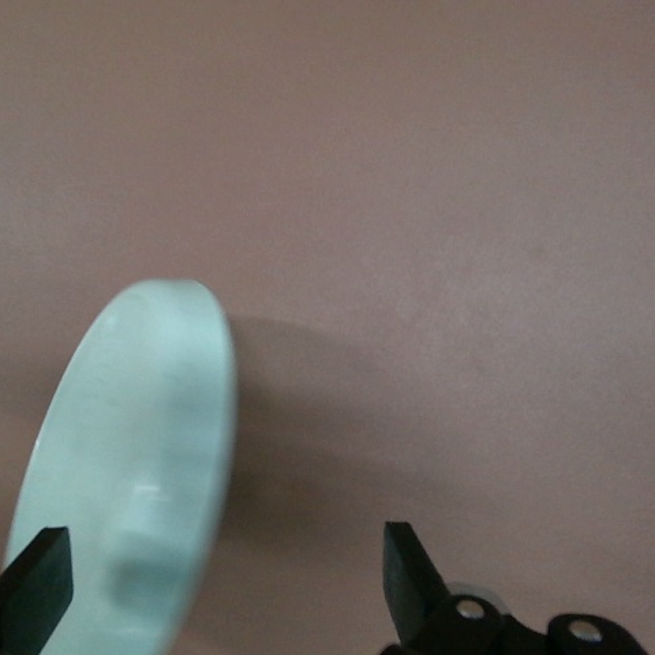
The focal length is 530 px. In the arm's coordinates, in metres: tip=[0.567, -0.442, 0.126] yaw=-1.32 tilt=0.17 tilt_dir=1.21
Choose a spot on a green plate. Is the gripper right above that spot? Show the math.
Green plate: pixel (142, 449)
Going straight down, the gripper lands at: (278, 446)
Offset right in the image ≈ -0.031 m
Offset up in the image ≈ 0.023 m
Image right, in the arm's axes = (cos(yaw), sin(yaw)) = (cos(-1.32), sin(-1.32)) = (0.248, -0.969)
Image up, in the arm's axes = (-sin(yaw), cos(yaw)) = (0.969, 0.248)
Move = offset right × image right + offset up × image up = -0.031 × (0.248, -0.969) + 0.023 × (0.969, 0.248) = (0.015, 0.036) m
New position = tip + move = (0.567, -0.442) + (0.015, 0.036) = (0.582, -0.406) m
Length of the move = √(0.015² + 0.036²) = 0.039 m
Lined up (within 0.02 m)? 0.039 ≥ 0.02, so no
